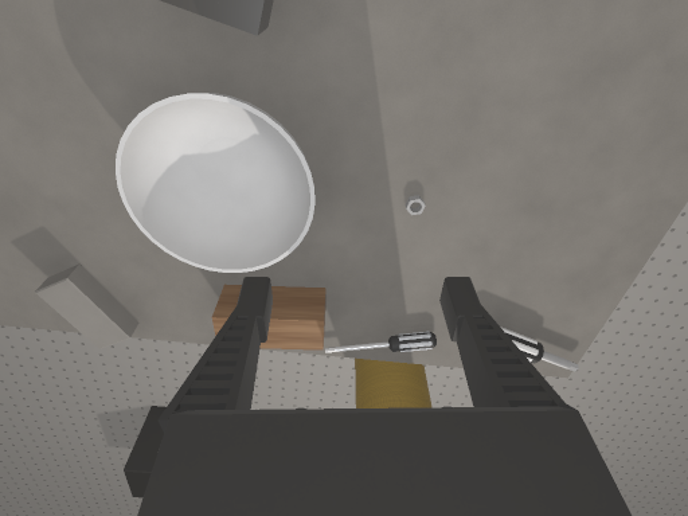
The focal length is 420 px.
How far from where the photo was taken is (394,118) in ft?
0.930

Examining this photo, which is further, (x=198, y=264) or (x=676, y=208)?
(x=676, y=208)

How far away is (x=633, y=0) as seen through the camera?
243 millimetres

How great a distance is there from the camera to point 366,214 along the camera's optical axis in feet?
1.070

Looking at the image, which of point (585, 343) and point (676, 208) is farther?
point (585, 343)

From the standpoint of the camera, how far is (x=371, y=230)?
33.5 cm

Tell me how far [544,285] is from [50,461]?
250.1 centimetres

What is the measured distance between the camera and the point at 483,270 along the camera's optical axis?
357mm

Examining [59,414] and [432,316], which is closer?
[432,316]

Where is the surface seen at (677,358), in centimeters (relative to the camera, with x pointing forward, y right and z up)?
(157.0, 125.9, -37.7)

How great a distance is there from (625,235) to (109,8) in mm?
399

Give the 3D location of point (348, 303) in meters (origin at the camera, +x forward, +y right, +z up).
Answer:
(0.380, 0.004, -0.041)

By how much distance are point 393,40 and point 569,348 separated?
1.095 feet

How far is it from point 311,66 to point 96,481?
2.582m

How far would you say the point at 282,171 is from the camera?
298 mm

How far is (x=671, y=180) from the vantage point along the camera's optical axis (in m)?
0.308

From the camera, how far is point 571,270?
1.170 feet

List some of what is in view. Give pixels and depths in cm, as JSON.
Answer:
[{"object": "screwdriver", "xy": [397, 343], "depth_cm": 39.1}, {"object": "bowl", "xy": [215, 182], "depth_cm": 30.7}, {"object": "block", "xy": [286, 317], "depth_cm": 33.7}, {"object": "nut", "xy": [413, 200], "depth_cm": 31.2}]
